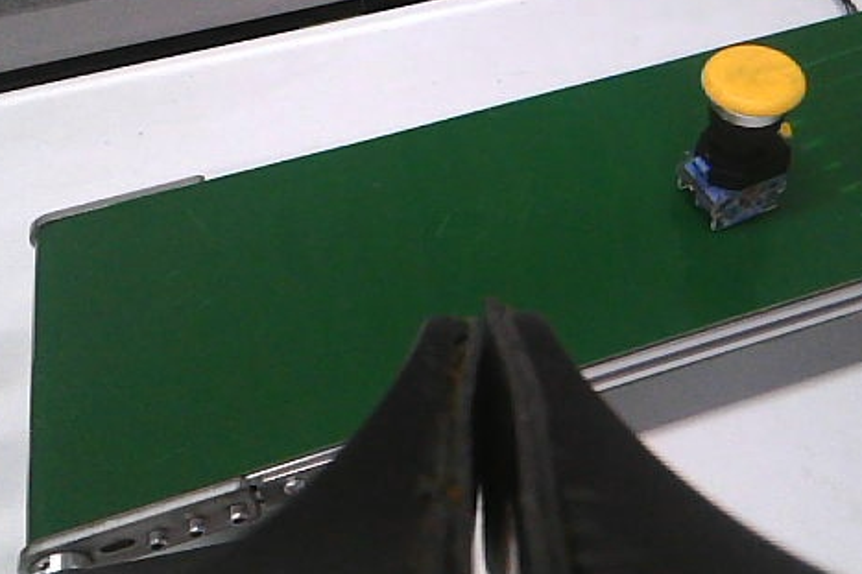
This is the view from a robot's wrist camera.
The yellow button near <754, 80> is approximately 4 centimetres in width.
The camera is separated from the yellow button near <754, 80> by 33 centimetres.
